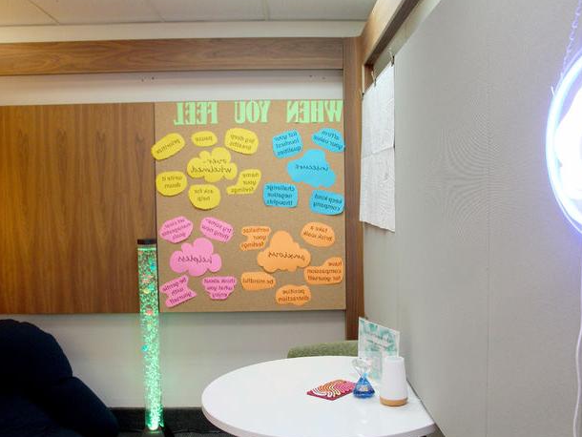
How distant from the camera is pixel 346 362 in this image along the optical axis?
7.01 ft

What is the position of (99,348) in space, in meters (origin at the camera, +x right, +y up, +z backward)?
(-1.25, -0.85, -3.03)

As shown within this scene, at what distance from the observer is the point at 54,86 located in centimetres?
300

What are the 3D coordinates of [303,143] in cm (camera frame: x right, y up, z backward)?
(8, 46, -290)

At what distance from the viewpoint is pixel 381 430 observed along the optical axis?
1445mm

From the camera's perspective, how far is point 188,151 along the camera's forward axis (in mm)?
2906

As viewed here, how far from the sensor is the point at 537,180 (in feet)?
2.77

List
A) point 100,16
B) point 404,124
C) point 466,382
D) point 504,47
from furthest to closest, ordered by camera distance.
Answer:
point 100,16, point 404,124, point 466,382, point 504,47

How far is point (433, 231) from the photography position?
1483 mm

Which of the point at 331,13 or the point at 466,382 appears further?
the point at 331,13

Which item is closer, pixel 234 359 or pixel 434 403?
pixel 434 403

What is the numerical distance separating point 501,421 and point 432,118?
0.88 metres

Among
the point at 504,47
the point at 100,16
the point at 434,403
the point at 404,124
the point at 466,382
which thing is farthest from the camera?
the point at 100,16

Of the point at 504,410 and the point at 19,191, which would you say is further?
the point at 19,191

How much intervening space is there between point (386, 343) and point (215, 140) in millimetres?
1698

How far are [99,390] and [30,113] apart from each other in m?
1.83

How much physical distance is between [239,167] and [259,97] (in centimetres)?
47

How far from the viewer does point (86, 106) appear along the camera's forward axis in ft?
9.57

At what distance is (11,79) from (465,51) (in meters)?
2.89

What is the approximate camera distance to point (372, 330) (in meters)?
1.87

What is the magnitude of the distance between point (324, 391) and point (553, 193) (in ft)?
4.06

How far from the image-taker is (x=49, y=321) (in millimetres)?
3027

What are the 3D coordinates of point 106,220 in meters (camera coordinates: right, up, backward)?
(-1.16, -0.02, -2.92)
